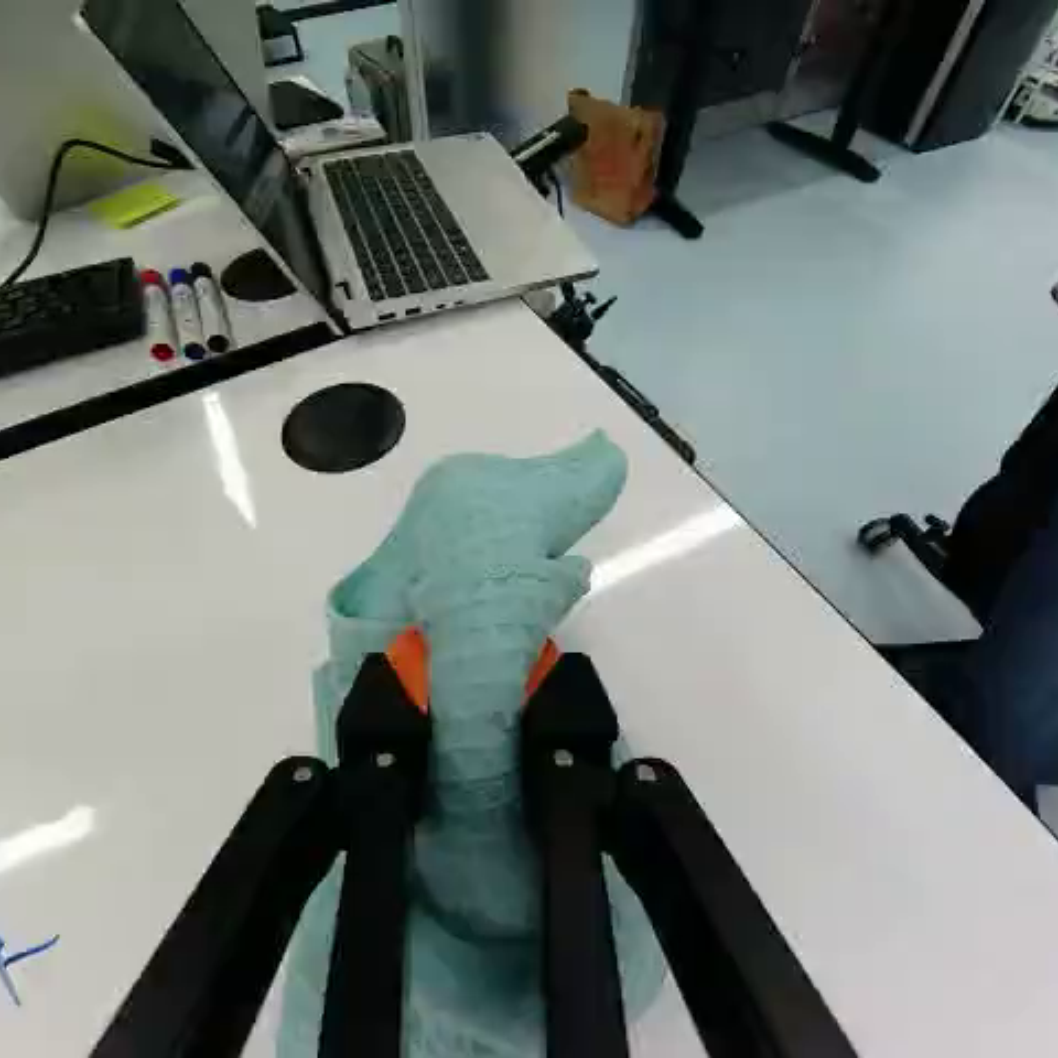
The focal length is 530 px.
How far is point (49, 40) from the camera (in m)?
0.455
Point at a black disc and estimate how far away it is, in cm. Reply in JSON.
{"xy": [349, 424], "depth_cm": 38.1}
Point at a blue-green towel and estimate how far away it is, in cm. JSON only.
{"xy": [472, 567], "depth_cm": 14.4}
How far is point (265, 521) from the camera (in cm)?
33.9
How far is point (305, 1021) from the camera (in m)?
0.152
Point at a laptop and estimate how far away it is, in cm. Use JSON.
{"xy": [433, 225], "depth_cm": 49.3}
